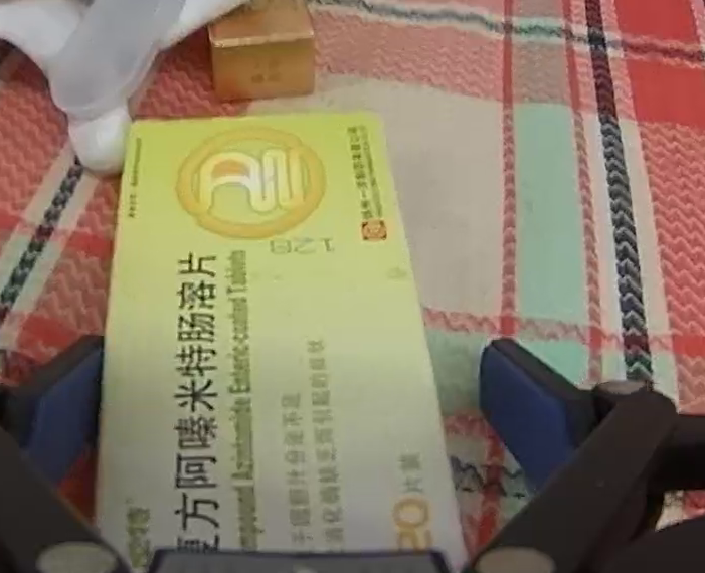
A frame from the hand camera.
How far is the gold box at <263, 19> from where the picture was taken? Roughly is fine. Spell it out.
Twenty-one centimetres

Depth estimate for the yellow medicine box at <274, 301>, please. Roughly is fine. Spell it out.
Fourteen centimetres

Give me the range from the camera to the spot at pixel <320, 55>. Roughly is fine. Spell it out.
Twenty-four centimetres

checking depth order, the spot at pixel <272, 57> or the spot at pixel <504, 391> nearer the camera?
The spot at pixel <504, 391>

Please estimate how far the yellow medicine box at <274, 301> lies from the gold box at <263, 19>. Roughly is fine. Spell it out.
Eleven centimetres

How far from the camera would you say the spot at pixel <484, 450> is? Roughly is fine. Spell it out.
Sixteen centimetres

Estimate depth: the spot at pixel <528, 108>. Roughly is fine. Spell it out.
Twenty-three centimetres

